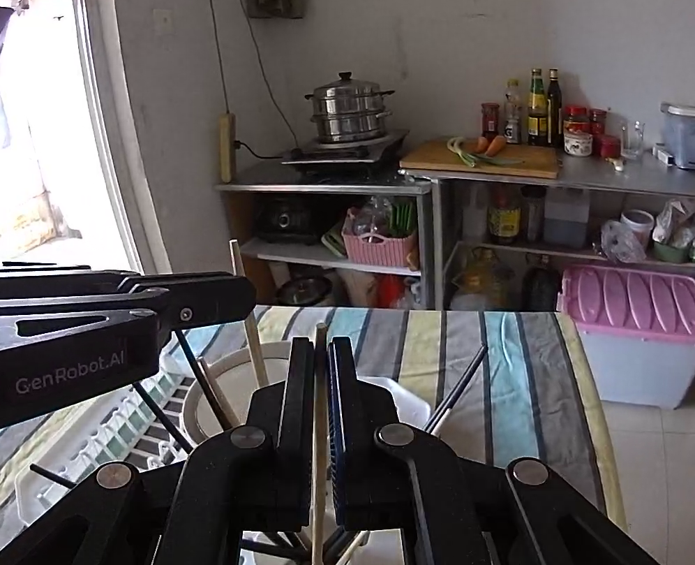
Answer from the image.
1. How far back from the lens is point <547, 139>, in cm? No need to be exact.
128 cm
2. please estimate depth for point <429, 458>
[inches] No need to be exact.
3 in
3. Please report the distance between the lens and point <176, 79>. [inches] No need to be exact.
46 in
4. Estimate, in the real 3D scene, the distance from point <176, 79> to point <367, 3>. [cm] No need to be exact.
77 cm
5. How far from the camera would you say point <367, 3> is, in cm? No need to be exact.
136 cm
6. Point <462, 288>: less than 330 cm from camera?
yes
